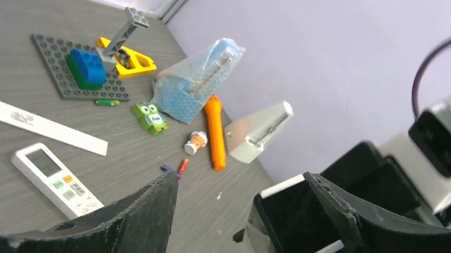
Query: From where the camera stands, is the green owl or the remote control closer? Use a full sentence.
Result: Looking at the green owl and the remote control, the camera sits closer to the remote control.
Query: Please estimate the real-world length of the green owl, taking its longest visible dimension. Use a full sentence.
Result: The true length of the green owl, not its pixel size, is 74 mm.
